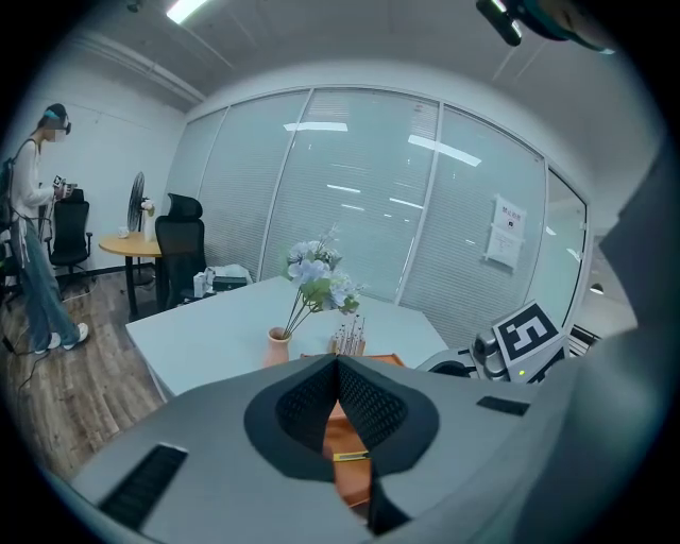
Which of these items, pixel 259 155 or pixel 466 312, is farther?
pixel 259 155

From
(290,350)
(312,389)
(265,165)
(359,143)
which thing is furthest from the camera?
(265,165)

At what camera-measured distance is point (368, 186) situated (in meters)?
1.039

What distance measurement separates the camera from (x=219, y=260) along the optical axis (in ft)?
4.638

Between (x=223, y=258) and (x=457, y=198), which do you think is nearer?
(x=457, y=198)

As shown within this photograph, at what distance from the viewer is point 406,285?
3.528ft

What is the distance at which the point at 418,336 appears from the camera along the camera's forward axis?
0.691 meters

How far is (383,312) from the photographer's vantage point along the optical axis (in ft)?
2.911

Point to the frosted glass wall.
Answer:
[350,211]

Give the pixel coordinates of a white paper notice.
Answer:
(503, 235)

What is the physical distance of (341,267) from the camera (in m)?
1.147

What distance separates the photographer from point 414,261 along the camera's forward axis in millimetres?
1045

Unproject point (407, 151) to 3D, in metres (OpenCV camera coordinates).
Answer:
(0.486, -0.863, 0.946)

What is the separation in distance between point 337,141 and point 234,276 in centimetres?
134.7

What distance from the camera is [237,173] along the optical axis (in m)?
1.253

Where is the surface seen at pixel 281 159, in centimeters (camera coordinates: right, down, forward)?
(-49.3, -93.6, 114.4)

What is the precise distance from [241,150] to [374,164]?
4.291 ft

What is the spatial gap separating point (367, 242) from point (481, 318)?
1084mm

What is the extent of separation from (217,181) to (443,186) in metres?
2.085
